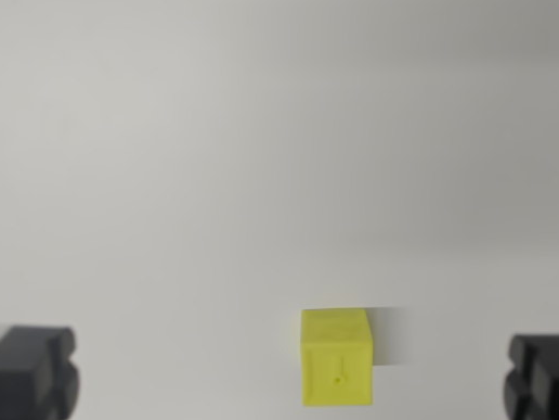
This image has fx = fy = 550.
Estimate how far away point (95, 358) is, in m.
0.473
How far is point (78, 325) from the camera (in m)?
0.464
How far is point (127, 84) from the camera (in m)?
0.411
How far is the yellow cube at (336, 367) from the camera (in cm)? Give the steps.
Physical span ≈ 7.2 cm
Edges: (336, 309), (336, 405)
Span in pixels = 405 - 309 = 96 px
Depth = focal length × physical span / span in pixels = 550 × 7.2 / 96 = 41.2 cm
